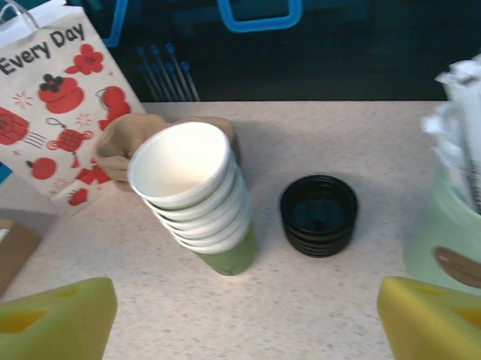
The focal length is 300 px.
Query: To reach the black lid near (318,204), does the cup near (177,168) need to go left or right, judging by the image?
Result: right
Query: After the gripper moves 50 cm in its pointing direction, are the fingertips short of the point level with the black lid near (318,204)?
Result: no
